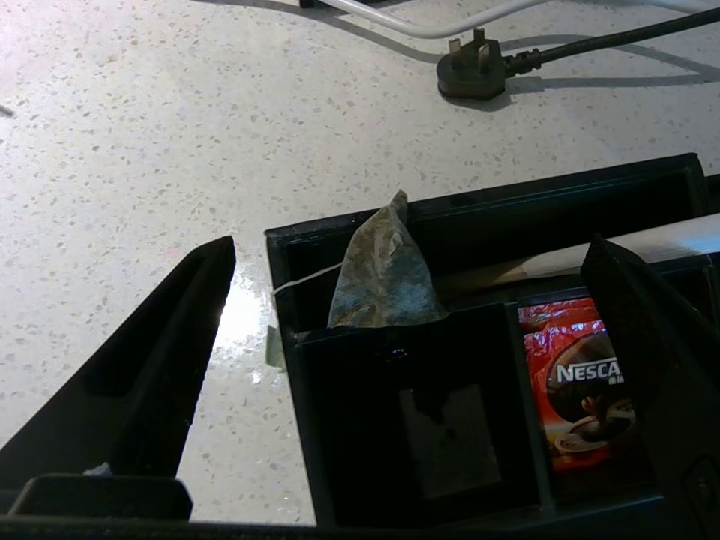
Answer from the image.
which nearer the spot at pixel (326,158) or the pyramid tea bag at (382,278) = pyramid tea bag at (382,278)
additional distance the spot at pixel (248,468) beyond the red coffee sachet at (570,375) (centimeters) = 3.7
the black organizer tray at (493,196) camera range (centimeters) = 17.6
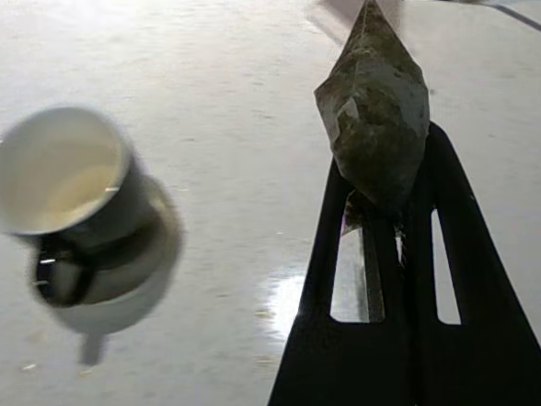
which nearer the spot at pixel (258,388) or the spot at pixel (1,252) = spot at pixel (258,388)
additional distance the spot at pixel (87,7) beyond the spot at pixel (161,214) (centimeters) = 11.6
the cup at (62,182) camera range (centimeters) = 41.0
